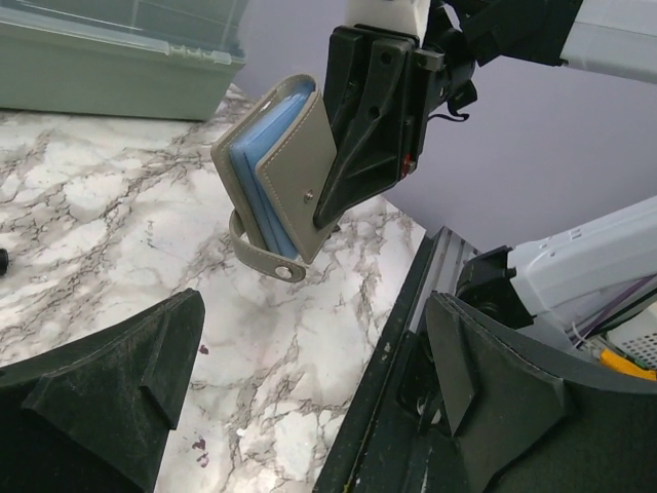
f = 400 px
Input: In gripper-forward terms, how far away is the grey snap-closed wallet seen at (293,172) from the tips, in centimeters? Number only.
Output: 9.6
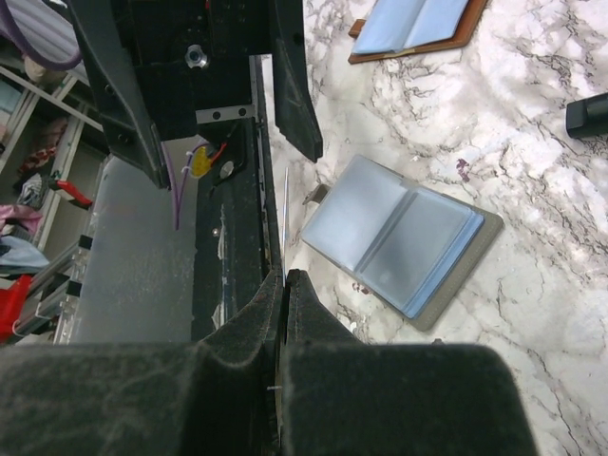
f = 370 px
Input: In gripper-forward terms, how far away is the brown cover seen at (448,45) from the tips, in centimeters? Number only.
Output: 30.1
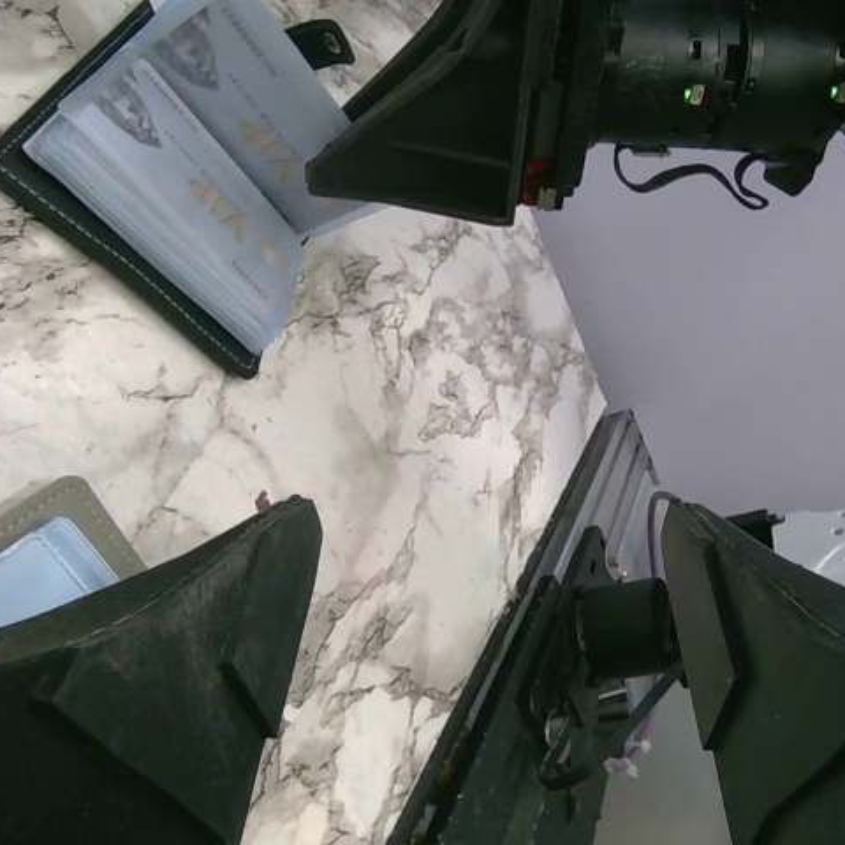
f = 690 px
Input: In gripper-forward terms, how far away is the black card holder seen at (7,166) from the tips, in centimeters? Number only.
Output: 10.5
